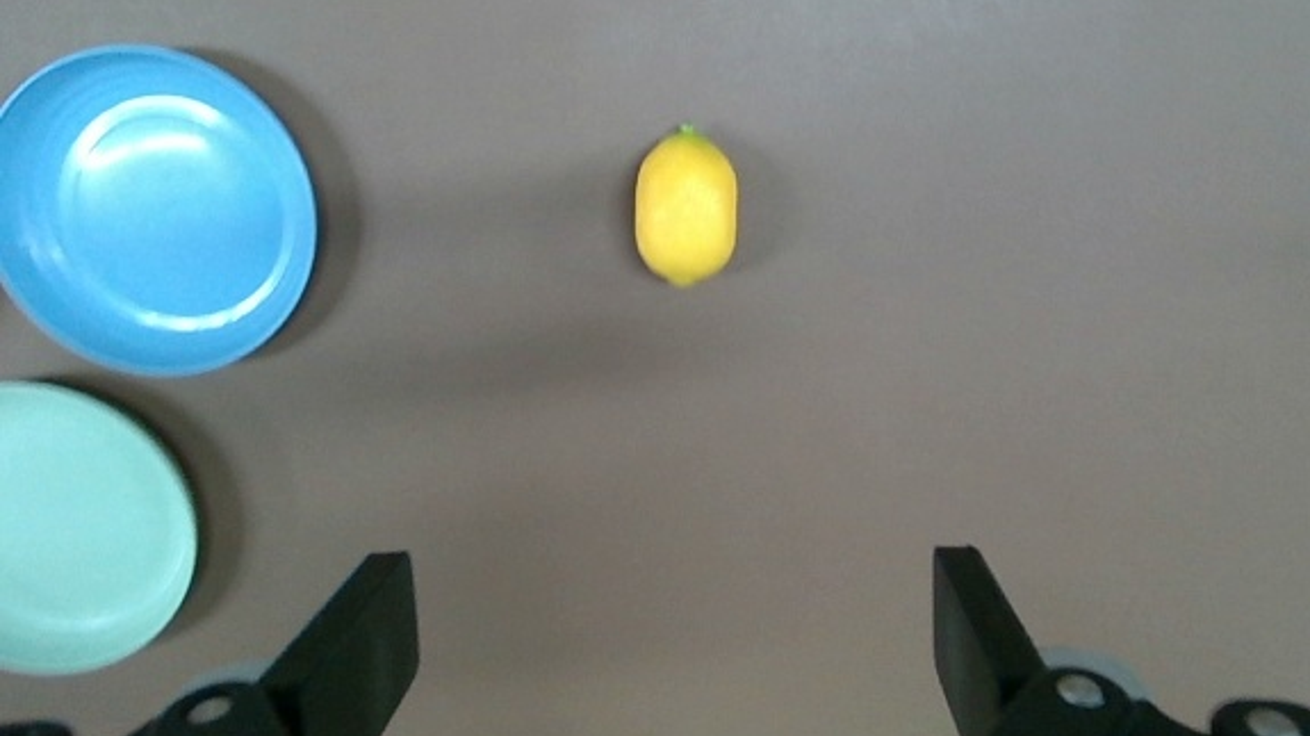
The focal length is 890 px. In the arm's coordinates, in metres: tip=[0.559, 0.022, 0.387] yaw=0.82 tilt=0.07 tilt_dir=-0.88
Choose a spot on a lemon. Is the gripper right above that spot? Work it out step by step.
Lemon: at (689, 208)
Going straight down, the gripper lands at: (714, 237)
Offset right in the image ≈ -0.014 m
Offset up in the image ≈ 0.017 m
Image right, in the arm's axes = (cos(yaw), sin(yaw)) = (cos(0.82), sin(0.82)) = (0.682, 0.731)
Image up, in the arm's axes = (-sin(yaw), cos(yaw)) = (-0.731, 0.682)
Move = offset right · image right + offset up · image up = -0.014 · (0.682, 0.731) + 0.017 · (-0.731, 0.682) = (-0.022, 0.001) m
Goal = tip + move = (0.559, 0.022) + (-0.022, 0.001) = (0.537, 0.023) m
Distance to move = √((-0.022)² + 0.001²) = 0.022 m
Lined up (within 0.02 m)? 0.022 ≥ 0.02, so no
